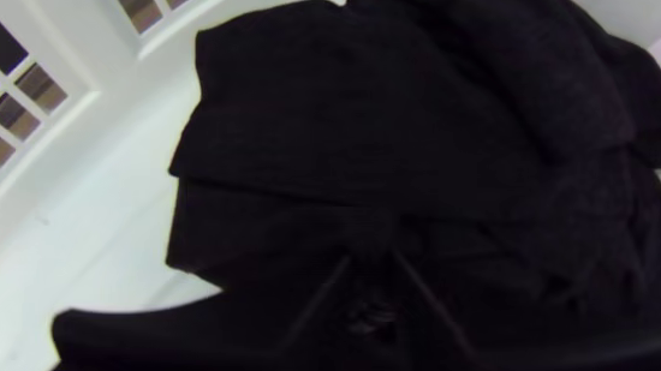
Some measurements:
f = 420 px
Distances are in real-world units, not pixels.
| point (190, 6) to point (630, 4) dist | 21.2 cm |
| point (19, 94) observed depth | 15.2 cm |
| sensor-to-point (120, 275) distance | 19.0 cm |
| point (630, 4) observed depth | 12.6 cm |
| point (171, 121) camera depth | 20.3 cm |
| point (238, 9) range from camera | 21.0 cm |
